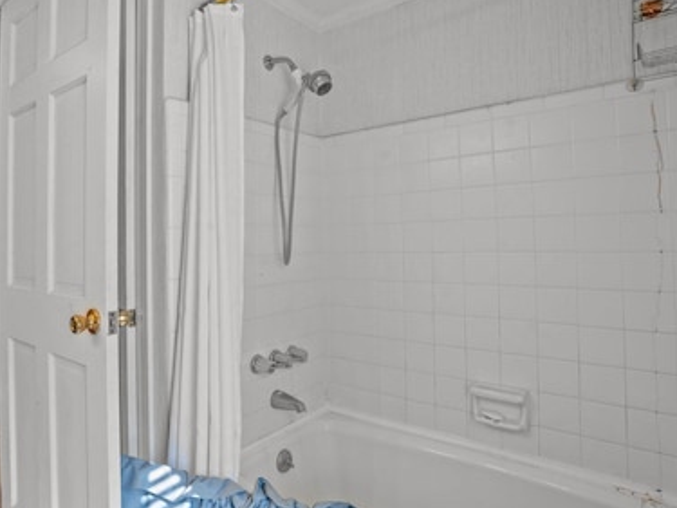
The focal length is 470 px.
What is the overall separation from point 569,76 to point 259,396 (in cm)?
153

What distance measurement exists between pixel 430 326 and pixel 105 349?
122cm

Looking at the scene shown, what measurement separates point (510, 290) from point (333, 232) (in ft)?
2.45

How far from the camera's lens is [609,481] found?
5.23ft

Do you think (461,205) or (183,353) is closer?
(183,353)

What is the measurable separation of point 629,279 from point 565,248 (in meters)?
0.18

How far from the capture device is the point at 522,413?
172 centimetres

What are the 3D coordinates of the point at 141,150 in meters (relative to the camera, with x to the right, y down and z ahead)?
(-0.65, -0.34, 1.44)

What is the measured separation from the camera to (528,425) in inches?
67.8

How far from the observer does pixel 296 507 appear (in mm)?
1258

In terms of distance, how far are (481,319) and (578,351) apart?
0.30 metres

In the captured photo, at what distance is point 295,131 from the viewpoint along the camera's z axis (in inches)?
74.7

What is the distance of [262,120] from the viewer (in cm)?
181

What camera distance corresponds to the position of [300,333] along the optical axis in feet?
6.55

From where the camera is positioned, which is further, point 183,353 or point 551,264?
point 551,264

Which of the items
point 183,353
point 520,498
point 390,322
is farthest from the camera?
point 390,322

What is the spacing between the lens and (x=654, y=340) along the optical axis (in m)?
1.57

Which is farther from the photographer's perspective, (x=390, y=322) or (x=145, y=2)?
(x=390, y=322)

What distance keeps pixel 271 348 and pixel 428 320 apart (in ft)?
2.02

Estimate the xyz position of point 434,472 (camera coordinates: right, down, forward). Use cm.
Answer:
(32, 77, 180)

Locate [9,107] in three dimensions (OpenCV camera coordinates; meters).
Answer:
(-1.13, -0.50, 1.41)

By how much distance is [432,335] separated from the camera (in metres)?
1.89

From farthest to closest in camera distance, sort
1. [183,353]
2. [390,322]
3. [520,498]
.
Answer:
[390,322]
[520,498]
[183,353]
